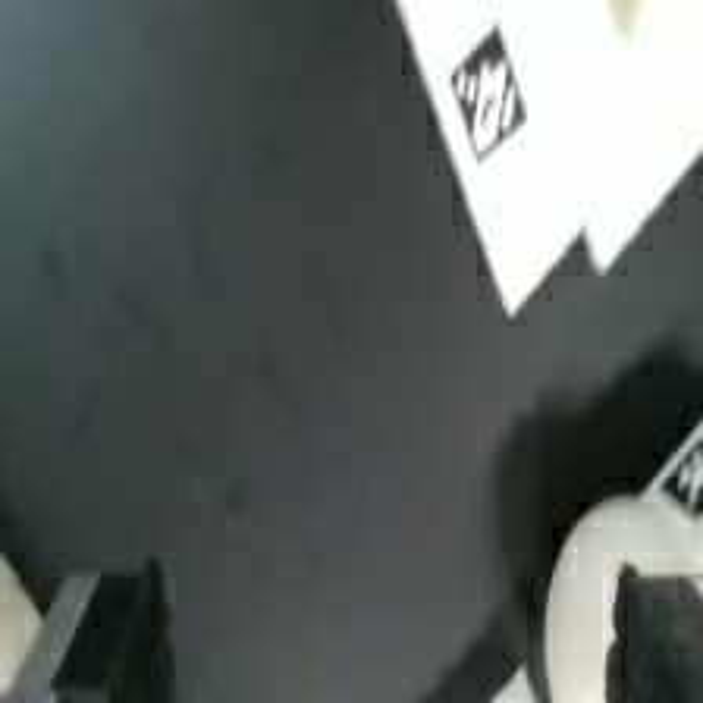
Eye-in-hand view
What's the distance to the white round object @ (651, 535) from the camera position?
17.2 centimetres.
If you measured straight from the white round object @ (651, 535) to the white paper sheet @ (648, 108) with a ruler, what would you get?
9.5 centimetres.
